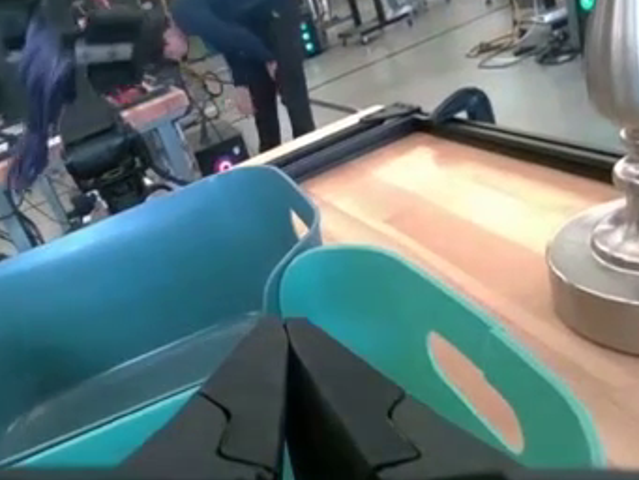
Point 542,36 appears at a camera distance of 4146 millimetres.
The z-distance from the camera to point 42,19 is 375 millimetres.
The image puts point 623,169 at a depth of 354 millimetres.
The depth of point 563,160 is 567 millimetres.
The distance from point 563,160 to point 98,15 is 407 millimetres.
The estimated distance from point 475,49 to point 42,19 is 4244 millimetres.
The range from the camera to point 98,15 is 412 millimetres.
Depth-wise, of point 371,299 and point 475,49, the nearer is point 371,299.
